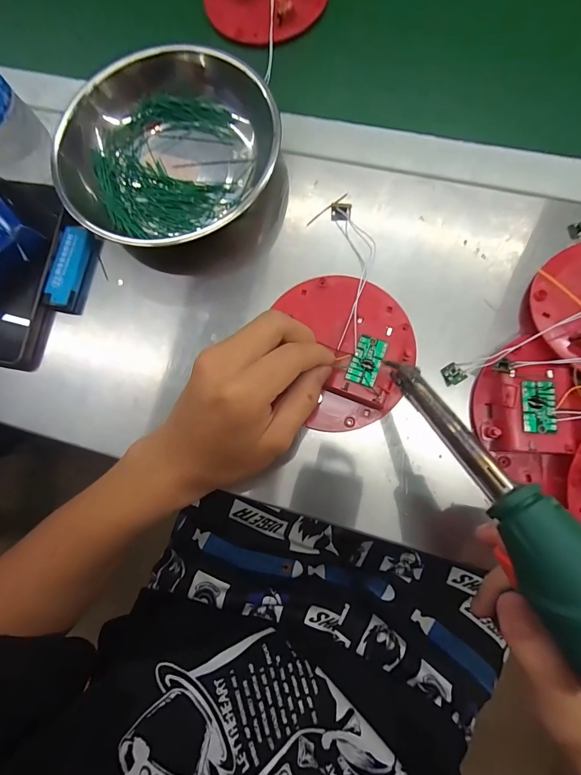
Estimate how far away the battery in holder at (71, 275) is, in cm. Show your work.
Edge pixels: (84, 228), (59, 311)
Actual span ≈ 7.7 cm
Span in pixels = √((84 − 59)² + (311 − 228)²) = 87 px
Focal length ≈ 350 px
Distance from the camera = focal length × actual span / span in pixels = 350 × 7.7 / 87 = 31.0 cm
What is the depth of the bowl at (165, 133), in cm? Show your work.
Edge pixels: (51, 149), (281, 148)
Actual span ≈ 19.1 cm
Span in pixels = √((281 − 51)² + (149 − 148)²) = 230 px
Distance from the camera = focal length × actual span / span in pixels = 350 × 19.1 / 230 = 29.1 cm
